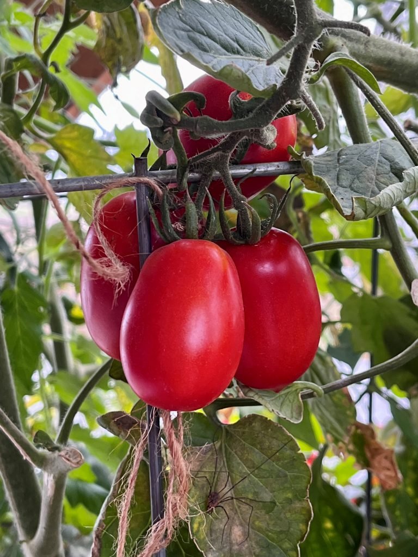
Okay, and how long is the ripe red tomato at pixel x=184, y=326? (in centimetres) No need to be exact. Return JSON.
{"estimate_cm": 7}

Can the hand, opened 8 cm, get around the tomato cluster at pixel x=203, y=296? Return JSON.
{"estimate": false}

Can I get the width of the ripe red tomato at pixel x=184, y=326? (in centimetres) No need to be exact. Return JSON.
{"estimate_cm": 5}

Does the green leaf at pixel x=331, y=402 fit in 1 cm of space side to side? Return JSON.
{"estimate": false}

